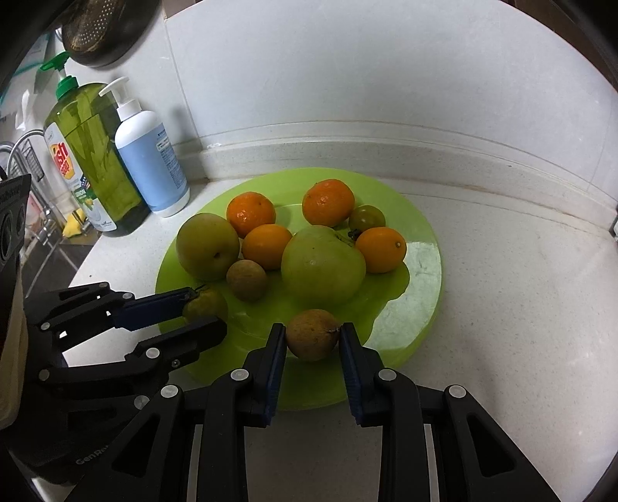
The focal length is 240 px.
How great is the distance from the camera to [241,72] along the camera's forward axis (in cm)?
18.7

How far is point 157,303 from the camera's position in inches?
4.76

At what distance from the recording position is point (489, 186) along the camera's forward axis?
0.218 m

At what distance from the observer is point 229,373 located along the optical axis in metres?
0.078

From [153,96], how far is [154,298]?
0.284 metres

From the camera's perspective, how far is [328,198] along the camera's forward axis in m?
0.173

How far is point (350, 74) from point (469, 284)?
222mm

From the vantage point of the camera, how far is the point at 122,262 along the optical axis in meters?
0.220

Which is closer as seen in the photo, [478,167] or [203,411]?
[203,411]

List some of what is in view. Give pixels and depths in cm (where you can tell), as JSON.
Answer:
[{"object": "green dish soap bottle", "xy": [91, 162]}, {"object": "lime green plate", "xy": [417, 270], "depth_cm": 14.9}, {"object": "small brown fruit", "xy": [313, 334], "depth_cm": 10.8}, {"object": "blue-and-white pump bottle", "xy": [151, 158], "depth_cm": 19.4}, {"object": "sink rack", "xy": [30, 158]}, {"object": "small green-orange fruit", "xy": [207, 303], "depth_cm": 13.1}]

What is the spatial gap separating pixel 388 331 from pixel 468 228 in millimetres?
143

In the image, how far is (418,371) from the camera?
0.409 feet

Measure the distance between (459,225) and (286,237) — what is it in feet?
0.532

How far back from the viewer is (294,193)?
0.226m

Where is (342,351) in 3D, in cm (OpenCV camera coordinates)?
(1.4, 4.0, 10.3)

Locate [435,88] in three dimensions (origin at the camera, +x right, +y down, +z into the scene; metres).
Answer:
(0.124, -0.178, 0.166)

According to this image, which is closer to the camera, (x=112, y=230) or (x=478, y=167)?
(x=478, y=167)

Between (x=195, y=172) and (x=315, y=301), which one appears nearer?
(x=315, y=301)
